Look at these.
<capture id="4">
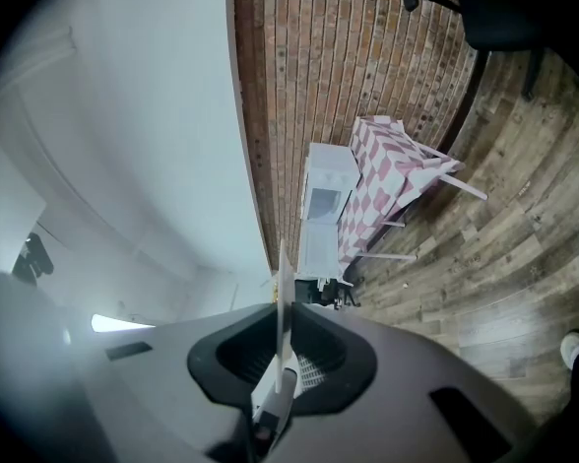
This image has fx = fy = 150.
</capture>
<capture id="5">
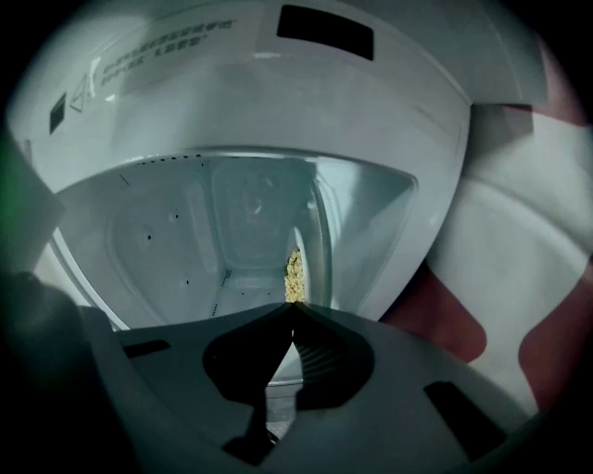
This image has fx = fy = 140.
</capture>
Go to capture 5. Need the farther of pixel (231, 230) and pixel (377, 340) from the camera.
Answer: pixel (231, 230)
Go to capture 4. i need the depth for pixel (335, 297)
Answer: roughly 2.11 metres
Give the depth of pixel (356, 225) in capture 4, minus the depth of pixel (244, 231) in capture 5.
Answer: 0.36 metres
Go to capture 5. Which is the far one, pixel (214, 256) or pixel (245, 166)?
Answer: pixel (214, 256)
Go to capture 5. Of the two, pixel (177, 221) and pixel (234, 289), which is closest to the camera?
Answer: pixel (177, 221)
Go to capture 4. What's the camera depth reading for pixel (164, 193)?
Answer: roughly 1.23 metres
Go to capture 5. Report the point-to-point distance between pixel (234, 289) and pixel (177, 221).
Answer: roughly 0.22 metres
